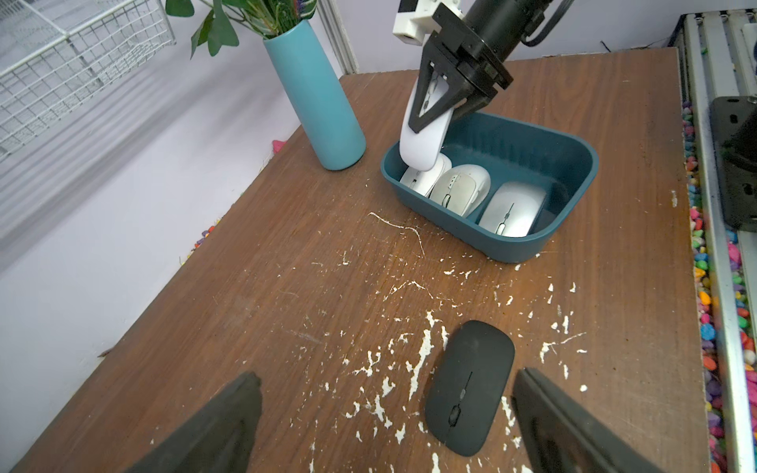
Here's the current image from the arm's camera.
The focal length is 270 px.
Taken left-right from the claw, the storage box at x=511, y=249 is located 135 millimeters to the right.
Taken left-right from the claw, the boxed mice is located 104 millimeters to the right.
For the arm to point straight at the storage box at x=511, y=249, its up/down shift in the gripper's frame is 50 millimeters down.
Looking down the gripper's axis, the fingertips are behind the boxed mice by 271 millimeters.
